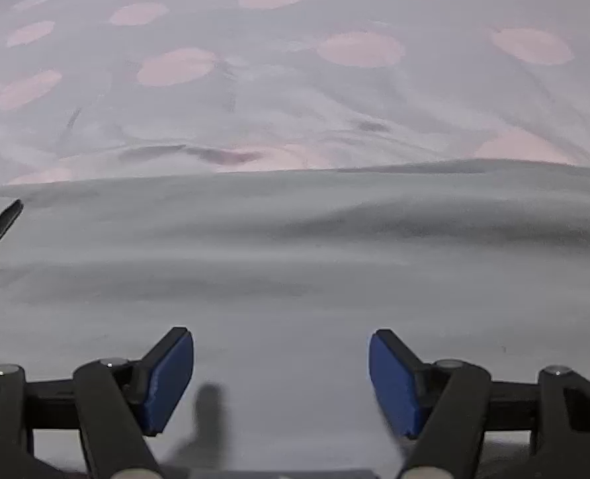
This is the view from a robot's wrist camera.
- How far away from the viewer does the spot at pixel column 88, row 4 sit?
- The distance between the lens and the spot at pixel column 88, row 4 is 55.2 centimetres.
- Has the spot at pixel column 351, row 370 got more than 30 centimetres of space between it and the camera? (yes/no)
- No
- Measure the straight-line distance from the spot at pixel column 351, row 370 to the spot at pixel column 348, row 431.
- Going straight from the spot at pixel column 351, row 370 to the spot at pixel column 348, row 431 covers 2.5 centimetres.
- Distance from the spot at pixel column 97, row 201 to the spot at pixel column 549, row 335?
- The distance separating the spot at pixel column 549, row 335 and the spot at pixel column 97, row 201 is roughly 23.3 centimetres.
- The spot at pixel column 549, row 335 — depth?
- Looking through the camera, the spot at pixel column 549, row 335 is about 17.4 centimetres away.
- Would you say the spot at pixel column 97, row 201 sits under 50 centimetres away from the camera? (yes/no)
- Yes
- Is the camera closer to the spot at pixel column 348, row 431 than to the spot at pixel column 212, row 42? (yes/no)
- Yes
